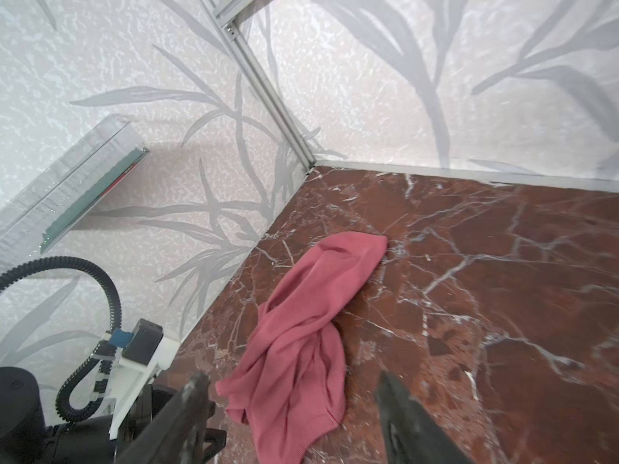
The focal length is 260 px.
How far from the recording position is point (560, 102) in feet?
1.166

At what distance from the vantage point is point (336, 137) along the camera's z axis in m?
0.667

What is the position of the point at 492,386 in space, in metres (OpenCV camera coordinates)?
(0.199, 0.159, 0.302)

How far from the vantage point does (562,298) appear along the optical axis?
31.9 cm

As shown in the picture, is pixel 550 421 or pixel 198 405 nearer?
pixel 198 405

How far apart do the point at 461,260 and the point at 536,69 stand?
0.782 feet

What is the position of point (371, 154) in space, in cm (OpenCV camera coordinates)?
(14.5, -17.3, 63.9)

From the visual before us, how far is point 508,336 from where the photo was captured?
0.322 m

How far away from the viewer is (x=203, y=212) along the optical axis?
65.2 centimetres

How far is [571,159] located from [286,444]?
21.18 inches

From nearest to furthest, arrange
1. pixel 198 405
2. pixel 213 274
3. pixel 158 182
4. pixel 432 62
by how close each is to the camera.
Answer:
pixel 198 405 → pixel 432 62 → pixel 158 182 → pixel 213 274

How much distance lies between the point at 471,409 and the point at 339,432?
161 millimetres

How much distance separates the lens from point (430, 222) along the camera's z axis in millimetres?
463

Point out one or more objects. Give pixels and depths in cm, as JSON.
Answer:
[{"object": "rose cloth", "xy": [305, 333], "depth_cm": 39.2}]

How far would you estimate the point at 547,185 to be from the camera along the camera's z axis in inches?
15.97

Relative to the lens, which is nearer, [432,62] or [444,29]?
[444,29]

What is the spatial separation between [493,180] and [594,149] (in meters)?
0.109

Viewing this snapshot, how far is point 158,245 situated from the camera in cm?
59.9
